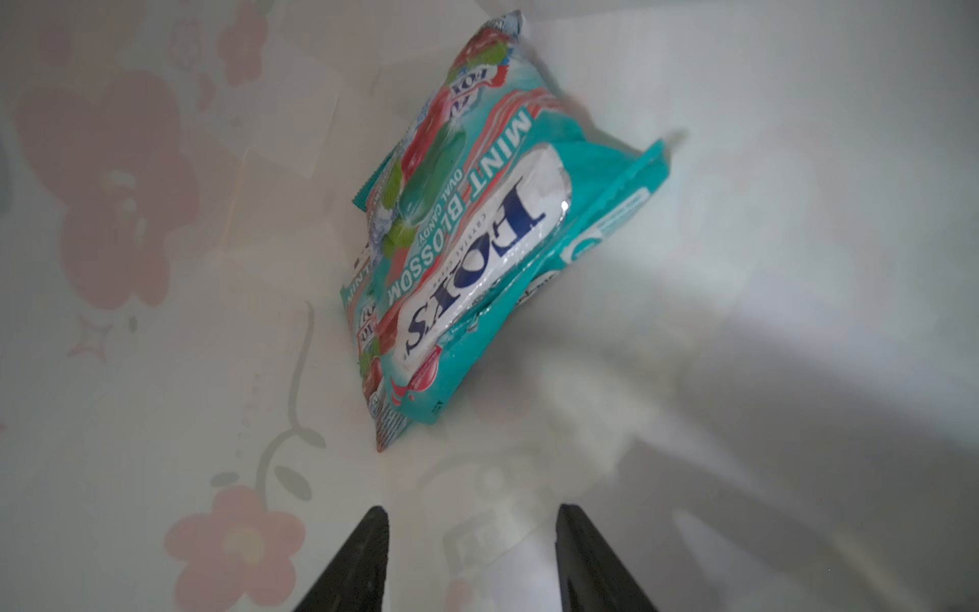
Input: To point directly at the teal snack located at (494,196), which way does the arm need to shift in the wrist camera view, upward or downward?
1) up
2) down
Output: 1
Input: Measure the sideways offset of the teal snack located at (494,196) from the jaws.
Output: 10 mm to the right.
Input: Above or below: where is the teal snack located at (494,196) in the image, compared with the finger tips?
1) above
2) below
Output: 1
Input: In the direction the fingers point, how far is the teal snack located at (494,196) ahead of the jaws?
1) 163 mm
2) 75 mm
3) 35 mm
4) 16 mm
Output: 2
